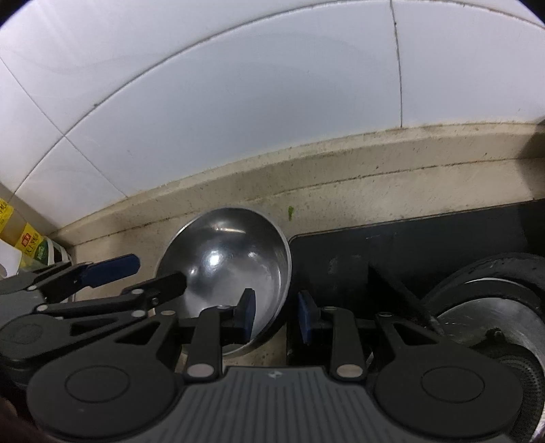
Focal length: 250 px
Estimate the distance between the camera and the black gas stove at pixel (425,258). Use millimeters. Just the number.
178
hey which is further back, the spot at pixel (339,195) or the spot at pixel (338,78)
spot at pixel (339,195)
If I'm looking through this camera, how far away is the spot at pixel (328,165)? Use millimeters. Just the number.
232
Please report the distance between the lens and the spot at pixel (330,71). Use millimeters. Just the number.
163
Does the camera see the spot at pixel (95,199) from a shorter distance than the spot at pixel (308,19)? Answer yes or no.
no
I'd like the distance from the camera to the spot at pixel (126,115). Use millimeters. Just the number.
189
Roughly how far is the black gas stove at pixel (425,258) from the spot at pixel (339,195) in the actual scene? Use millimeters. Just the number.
104
